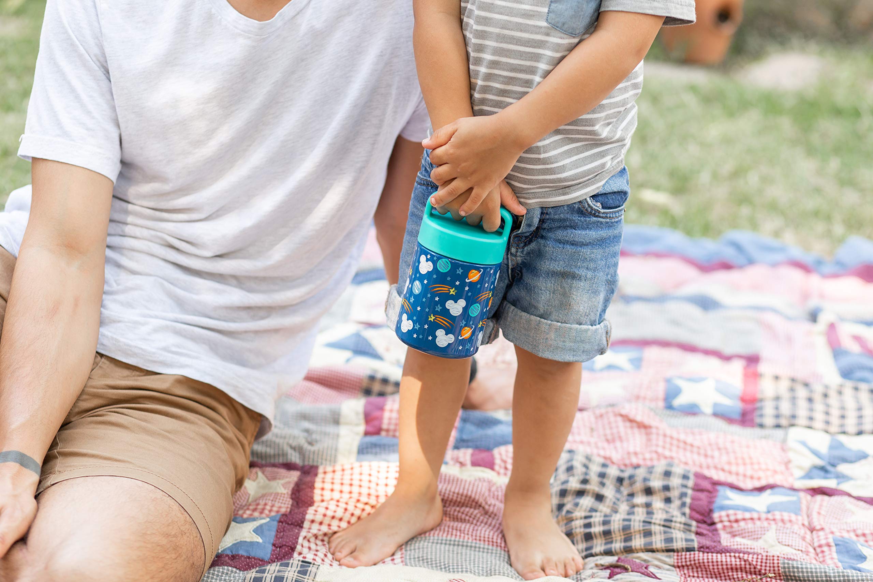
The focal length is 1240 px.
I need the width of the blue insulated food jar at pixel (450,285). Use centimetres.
8.7cm
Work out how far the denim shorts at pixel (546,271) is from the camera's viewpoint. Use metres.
1.309m
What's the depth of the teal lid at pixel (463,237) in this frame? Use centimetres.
122.0cm
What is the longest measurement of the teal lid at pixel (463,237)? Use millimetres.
86mm
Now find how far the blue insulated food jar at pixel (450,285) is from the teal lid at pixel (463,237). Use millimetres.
51mm
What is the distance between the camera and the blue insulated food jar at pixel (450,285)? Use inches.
48.6in
